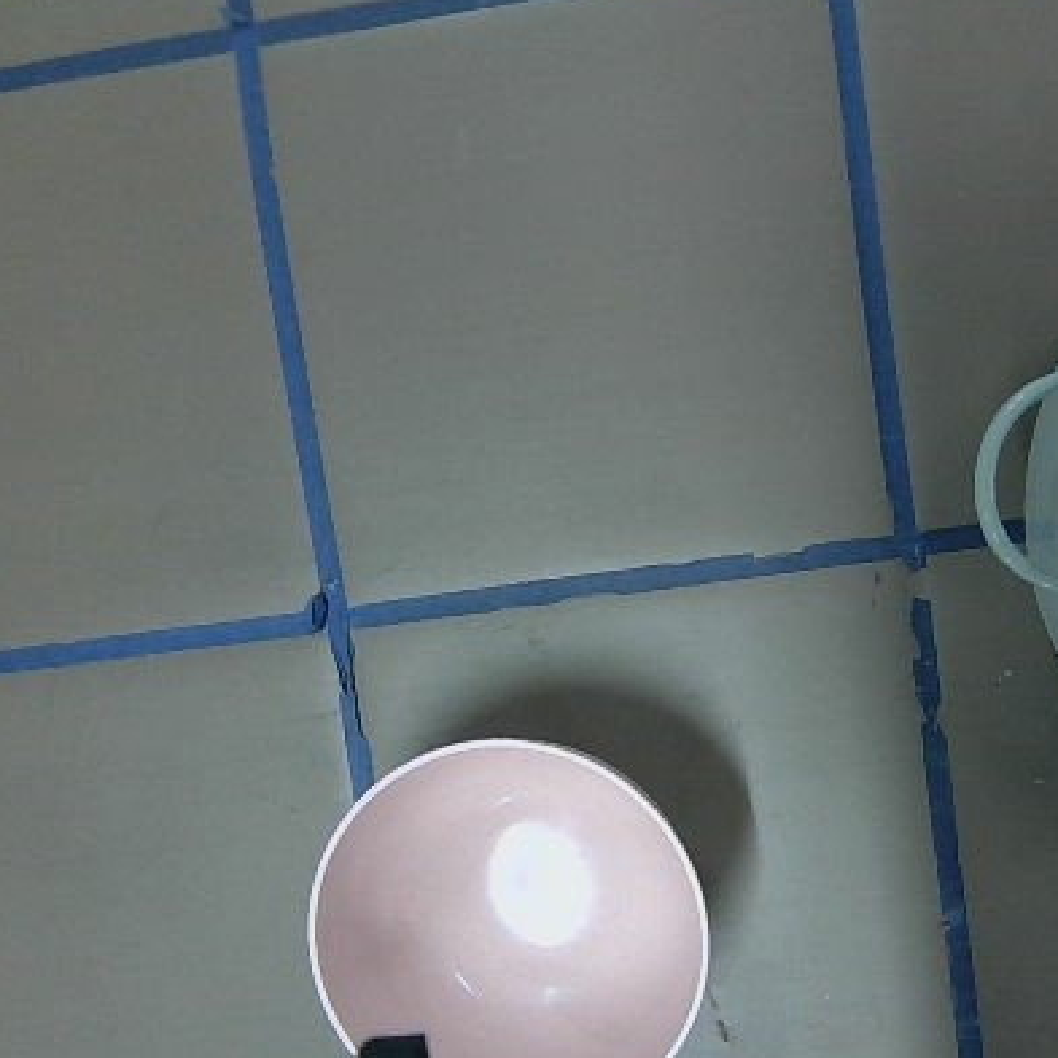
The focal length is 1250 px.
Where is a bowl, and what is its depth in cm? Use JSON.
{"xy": [504, 900], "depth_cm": 52.2}
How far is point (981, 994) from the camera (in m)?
0.52
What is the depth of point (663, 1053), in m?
0.46
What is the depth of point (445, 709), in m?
0.53
